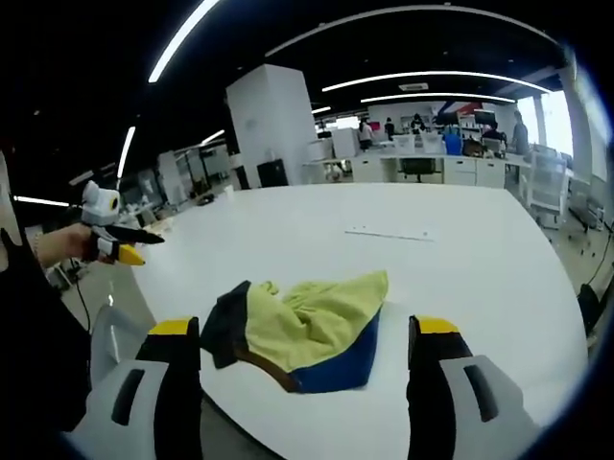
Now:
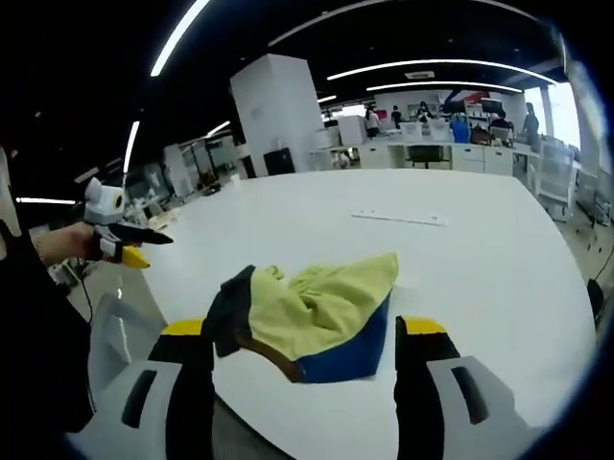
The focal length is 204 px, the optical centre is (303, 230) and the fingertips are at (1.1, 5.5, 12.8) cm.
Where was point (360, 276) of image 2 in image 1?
[352, 293]
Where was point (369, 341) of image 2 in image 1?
[360, 354]
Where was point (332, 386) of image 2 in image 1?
[326, 396]
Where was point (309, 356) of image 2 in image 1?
[303, 368]
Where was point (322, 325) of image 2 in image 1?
[316, 339]
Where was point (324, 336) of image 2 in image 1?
[318, 350]
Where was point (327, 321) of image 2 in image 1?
[320, 335]
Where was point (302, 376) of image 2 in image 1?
[298, 387]
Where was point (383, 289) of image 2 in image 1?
[373, 305]
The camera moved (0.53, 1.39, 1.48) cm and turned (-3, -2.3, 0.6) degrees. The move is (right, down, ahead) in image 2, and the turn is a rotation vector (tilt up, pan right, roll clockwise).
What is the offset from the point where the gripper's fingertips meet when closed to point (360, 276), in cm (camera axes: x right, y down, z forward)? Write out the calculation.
Same point in image 1: (352, 293)
Lens distortion: small
Without the rotation = (352, 293) rotated by (3, 2.3, -0.6) degrees = (361, 282)
Shift in y = 282 - 276 = 6 px, too small to triangulate
Depth by eye ≈ 30.7 cm
Right of the camera ≈ 9.0 cm
Down from the camera ≈ 7.3 cm
From the fingertips = (right, down, depth) - fingertips = (9.0, 7.3, 30.7) - (1.1, 5.5, 12.8) = (7.9, 1.8, 17.9) cm
Would the fingertips close on that exact spot? no
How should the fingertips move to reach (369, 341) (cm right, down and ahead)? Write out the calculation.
Same point in image 1: (360, 354)
Lens distortion: too large to triangulate
Depth by eye ≈ 23.6 cm
Right of the camera ≈ 9.1 cm
Down from the camera ≈ 15.1 cm
From the fingertips = (right, down, depth) - fingertips = (9.1, 15.1, 23.6) - (1.1, 5.5, 12.8) = (8.0, 9.6, 10.8) cm
Would the fingertips close on that exact spot? no
